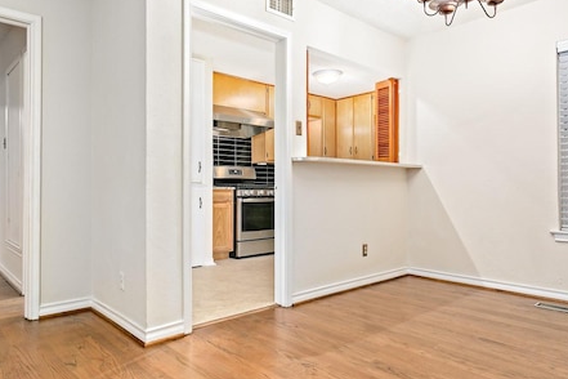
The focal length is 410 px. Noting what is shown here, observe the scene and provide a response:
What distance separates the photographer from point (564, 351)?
2424 mm

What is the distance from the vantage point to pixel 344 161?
3567 millimetres

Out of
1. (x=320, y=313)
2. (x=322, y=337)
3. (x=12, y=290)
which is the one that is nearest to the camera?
(x=322, y=337)

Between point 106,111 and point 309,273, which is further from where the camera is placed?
point 309,273

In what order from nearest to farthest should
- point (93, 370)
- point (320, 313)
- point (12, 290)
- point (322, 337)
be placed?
point (93, 370) < point (322, 337) < point (320, 313) < point (12, 290)

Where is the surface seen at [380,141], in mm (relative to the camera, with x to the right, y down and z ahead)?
(1052, -532, 4509)

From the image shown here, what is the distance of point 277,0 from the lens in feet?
10.3

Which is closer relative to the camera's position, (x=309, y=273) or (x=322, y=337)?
(x=322, y=337)

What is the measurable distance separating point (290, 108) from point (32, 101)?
6.22ft

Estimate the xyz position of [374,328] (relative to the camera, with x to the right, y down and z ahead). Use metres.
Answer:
(0.59, 0.92, 2.75)

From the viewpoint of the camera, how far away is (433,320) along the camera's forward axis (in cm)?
294

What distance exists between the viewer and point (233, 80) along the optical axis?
5.52 m

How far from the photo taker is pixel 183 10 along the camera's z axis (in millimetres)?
2565

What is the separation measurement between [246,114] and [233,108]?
0.64 ft

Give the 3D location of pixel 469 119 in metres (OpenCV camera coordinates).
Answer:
(1.79, -0.68, 4.03)

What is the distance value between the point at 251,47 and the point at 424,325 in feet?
10.4

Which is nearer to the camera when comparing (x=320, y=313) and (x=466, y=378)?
(x=466, y=378)

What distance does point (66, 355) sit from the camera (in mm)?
2224

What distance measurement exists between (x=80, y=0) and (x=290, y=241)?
8.11ft

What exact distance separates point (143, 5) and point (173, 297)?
1.79m

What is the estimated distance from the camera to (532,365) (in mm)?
2223

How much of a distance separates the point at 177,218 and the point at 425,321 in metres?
1.86

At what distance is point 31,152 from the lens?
9.28 feet
